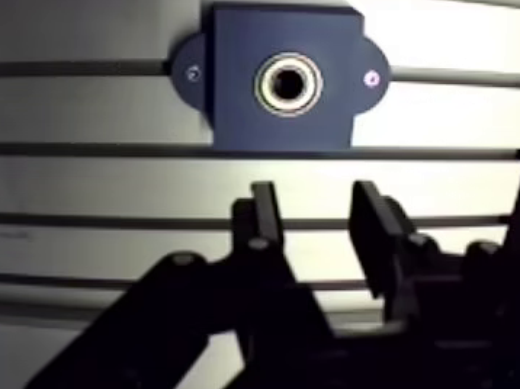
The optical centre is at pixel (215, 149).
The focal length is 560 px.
Relative to the camera, what is the 3D location of the metal bearing? Give three values in cm along the axes x forward, y left, z up.
(28.1, -3.8, 3.4)
